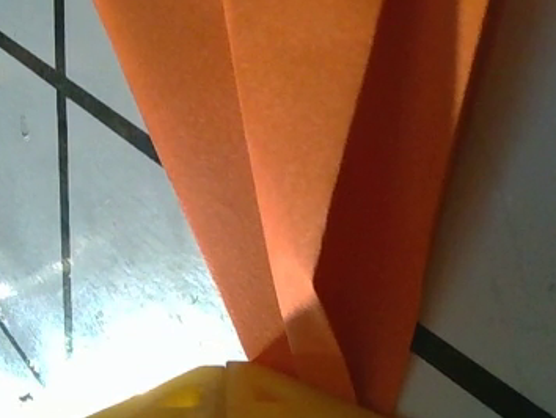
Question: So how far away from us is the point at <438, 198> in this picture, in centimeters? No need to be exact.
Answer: 6 centimeters

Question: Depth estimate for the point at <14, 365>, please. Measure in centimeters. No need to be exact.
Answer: 20 centimeters

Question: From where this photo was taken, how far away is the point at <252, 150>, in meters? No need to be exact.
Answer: 0.08 meters

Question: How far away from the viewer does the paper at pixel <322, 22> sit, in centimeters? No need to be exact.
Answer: 6 centimeters

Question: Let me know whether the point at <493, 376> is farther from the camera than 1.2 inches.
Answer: Yes

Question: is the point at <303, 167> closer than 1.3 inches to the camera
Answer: No

